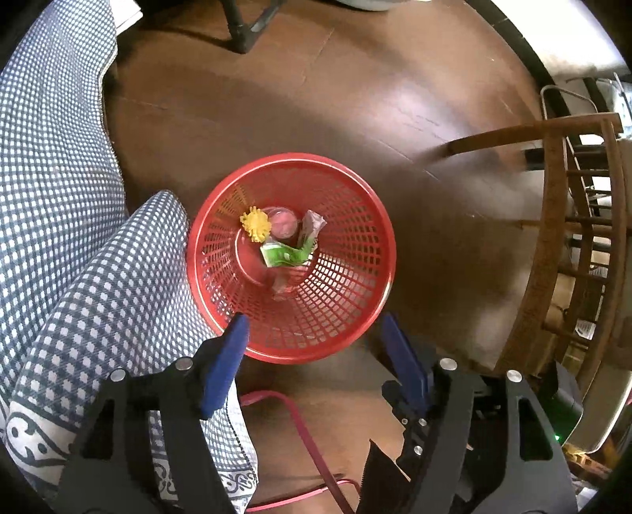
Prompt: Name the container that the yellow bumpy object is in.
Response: the red basket

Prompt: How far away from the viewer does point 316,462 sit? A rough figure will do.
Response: 280 mm

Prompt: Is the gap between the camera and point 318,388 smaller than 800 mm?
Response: Yes

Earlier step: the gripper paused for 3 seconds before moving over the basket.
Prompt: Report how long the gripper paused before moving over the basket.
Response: 3 seconds

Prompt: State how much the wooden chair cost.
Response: I can't tell the chair's price from a photo.

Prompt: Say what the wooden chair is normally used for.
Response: sitting on

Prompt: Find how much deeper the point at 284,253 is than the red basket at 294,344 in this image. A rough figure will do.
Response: 93 mm

